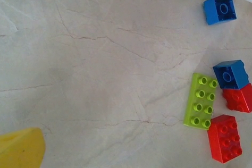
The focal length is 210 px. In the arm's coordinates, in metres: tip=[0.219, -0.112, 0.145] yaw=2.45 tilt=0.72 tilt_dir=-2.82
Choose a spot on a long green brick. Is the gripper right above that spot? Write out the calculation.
Long green brick: pixel (202, 101)
Where the gripper would land: (92, 110)
Gap right in the image ≈ 0.126 m
Gap up in the image ≈ 0.006 m
Image right, in the arm's axes = (cos(yaw), sin(yaw)) = (cos(2.45), sin(2.45)) = (-0.770, 0.638)
Image up, in the arm's axes = (-sin(yaw), cos(yaw)) = (-0.638, -0.770)
Move = gap right × image right + gap up × image up = 0.126 × (-0.770, 0.638) + 0.006 × (-0.638, -0.770) = (-0.101, 0.076) m
Goal = tip + move = (0.219, -0.112) + (-0.101, 0.076) = (0.118, -0.036) m
Length of the move = √((-0.101)² + 0.076²) = 0.126 m
Lined up (within 0.02 m)? 0.126 ≥ 0.02, so no
